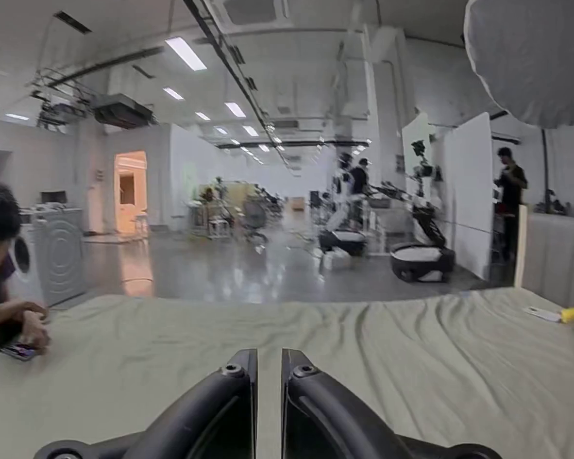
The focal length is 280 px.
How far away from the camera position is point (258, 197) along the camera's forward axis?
5363mm

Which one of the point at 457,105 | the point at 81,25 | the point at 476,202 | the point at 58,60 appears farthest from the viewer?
the point at 457,105

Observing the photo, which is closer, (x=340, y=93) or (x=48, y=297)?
(x=48, y=297)

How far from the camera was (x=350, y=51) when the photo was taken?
5.723 metres

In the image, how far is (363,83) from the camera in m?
6.428

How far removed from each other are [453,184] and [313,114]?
5.240m

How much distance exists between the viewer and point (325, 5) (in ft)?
14.018

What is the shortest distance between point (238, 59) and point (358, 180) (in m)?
4.834

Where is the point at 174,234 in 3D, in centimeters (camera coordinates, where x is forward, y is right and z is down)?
(643.3, -275.8, 11.7)

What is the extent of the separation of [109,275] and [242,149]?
5206 millimetres

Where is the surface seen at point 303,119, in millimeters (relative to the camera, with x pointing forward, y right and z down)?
(7415, 484, -3106)

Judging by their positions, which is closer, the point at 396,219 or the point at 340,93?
the point at 396,219

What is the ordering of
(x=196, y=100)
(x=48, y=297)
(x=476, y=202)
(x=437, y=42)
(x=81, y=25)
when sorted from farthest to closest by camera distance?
(x=196, y=100), (x=437, y=42), (x=81, y=25), (x=476, y=202), (x=48, y=297)

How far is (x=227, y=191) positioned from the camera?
6808 millimetres

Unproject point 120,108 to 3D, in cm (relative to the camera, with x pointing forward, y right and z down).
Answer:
(548.2, -399.4, -297.5)

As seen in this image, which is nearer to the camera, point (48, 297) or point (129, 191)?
point (48, 297)

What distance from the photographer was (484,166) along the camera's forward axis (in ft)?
7.869

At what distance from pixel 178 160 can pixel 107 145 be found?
7.595 ft

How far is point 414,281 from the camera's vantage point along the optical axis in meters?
2.772

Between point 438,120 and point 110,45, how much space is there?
791.4 centimetres

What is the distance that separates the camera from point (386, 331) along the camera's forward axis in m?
0.786

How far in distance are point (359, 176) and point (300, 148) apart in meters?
3.397

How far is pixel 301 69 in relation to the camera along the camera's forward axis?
6.554 meters
